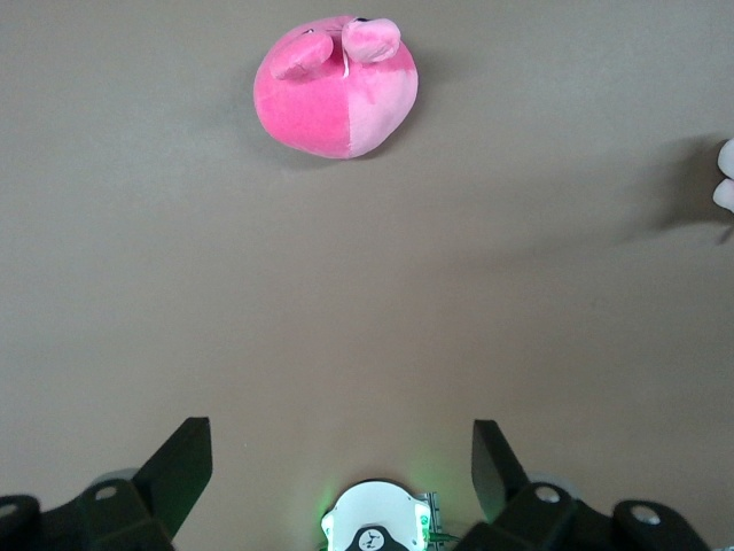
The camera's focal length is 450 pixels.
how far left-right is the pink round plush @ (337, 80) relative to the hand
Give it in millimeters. 22 left
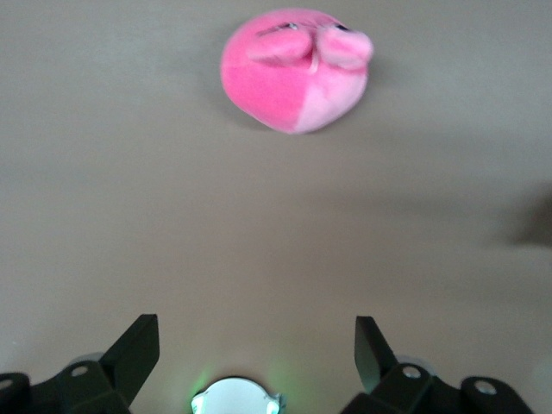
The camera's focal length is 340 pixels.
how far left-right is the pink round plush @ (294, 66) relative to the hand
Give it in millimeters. 27 right
